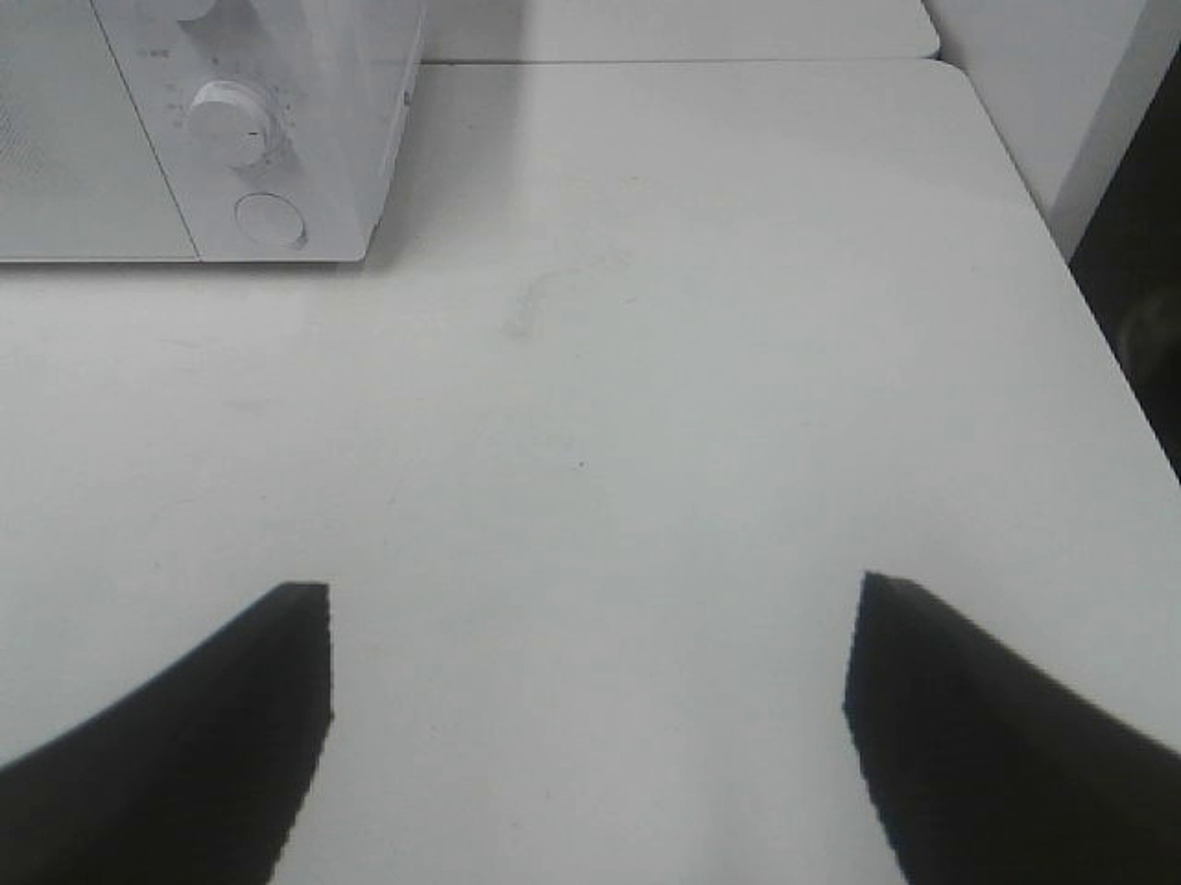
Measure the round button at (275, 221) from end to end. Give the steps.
Real size: about 3.4 cm
Endpoints: (238, 221), (303, 221)
Apparent size = 303 - 238 = 65 px
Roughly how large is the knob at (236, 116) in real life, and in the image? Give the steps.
Real size: about 4.0 cm
Endpoints: (214, 161), (250, 89)
Apparent size = sqrt((250 - 214)^2 + (161 - 89)^2) = 80 px
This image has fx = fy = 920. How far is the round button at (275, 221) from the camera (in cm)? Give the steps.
Depth = focal length * real size / apparent size = 920 * 3.4 / 65 = 48.1 cm
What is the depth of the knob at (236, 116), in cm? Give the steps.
Depth = focal length * real size / apparent size = 920 * 4.0 / 80 = 46.0 cm
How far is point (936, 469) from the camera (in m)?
0.440
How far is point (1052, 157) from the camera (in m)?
0.565
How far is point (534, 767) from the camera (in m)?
0.351
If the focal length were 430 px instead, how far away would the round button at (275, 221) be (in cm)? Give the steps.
Depth = focal length * real size / apparent size = 430 * 3.4 / 65 = 22.5 cm
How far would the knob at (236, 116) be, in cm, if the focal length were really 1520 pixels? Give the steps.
Depth = focal length * real size / apparent size = 1520 * 4.0 / 80 = 76.0 cm
